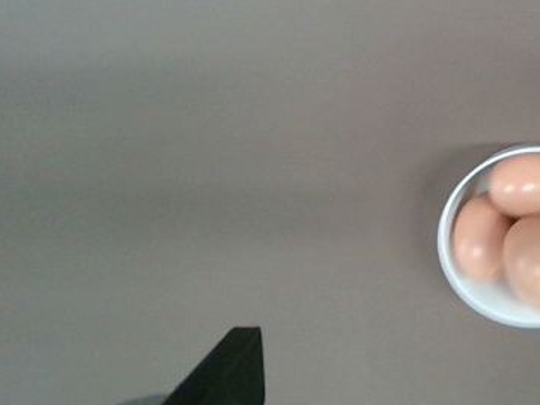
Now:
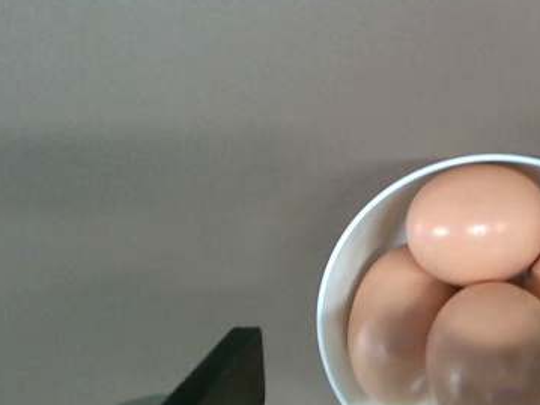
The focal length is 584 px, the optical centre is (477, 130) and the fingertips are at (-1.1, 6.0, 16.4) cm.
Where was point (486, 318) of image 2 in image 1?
[534, 233]
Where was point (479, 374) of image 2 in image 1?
[531, 261]
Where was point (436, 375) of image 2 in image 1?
[509, 261]
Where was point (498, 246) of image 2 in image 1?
[539, 196]
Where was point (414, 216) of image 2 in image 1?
[493, 180]
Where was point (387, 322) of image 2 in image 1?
[478, 236]
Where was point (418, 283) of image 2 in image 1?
[494, 215]
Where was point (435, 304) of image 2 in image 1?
[505, 227]
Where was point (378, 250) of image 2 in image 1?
[467, 196]
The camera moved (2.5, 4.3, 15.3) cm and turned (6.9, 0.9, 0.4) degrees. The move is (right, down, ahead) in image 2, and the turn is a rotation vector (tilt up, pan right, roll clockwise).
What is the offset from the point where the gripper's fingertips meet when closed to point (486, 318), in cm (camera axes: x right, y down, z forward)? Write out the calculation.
Match in image 1: (534, 233)
Lens distortion: small
Corrected for the turn = (534, 233) rotated by (-6.9, -0.9, -0.4) degrees = (527, 307)
Disparity in x = 527 − 486 = 41 px
Pixels from centre = 527 − 477 = 50 px
Depth = (focal length × move right − pixels from centre × move ahead) / disparity = (584 × 2.5 − 50 × 15.3) / 41 = (1460 − 765) / 41 = 695 / 41 = 17.0 cm
Right of the camera = (x − centre x) × depth / focal length = (486 − 477) × 17.0 / 584 = 0.3 cm
Down from the camera = (y − centre y) × depth / focal length = (318 − 130) × 17.0 / 584 = 5.5 cm
From the fingertips = (right, down, depth) − fingertips = (0.3, 5.5, 17.0) − (-1.1, 6.0, 16.4) = (1.4, -0.5, 0.6) cm
Would closing now pinch that exact spot? maybe
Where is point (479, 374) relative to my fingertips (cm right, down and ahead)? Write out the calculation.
Match in image 1: (531, 261)
Lens distortion: small
Corrected for the turn = (531, 261) rotated by (-6.9, -0.9, -0.4) degrees = (525, 337)
Disparity in x = 525 − 479 = 46 px
Pixels from centre = 525 − 477 = 48 px
Depth = (focal length × move right − pixels from centre × move ahead) / disparity = (584 × 2.5 − 48 × 15.3) / 46 = (1460 − 734.4) / 46 = 725.6 / 46 = 15.8 cm
Right of the camera = (x − centre x) × depth / focal length = (479 − 477) × 15.8 / 584 = 0.1 cm
Down from the camera = (y − centre y) × depth / focal length = (374 − 130) × 15.8 / 584 = 6.6 cm
From the fingertips = (right, down, depth) − fingertips = (0.1, 6.6, 15.8) − (-1.1, 6.0, 16.4) = (1.2, 0.6, -0.6) cm
Would closing now pinch that exact spot? yes
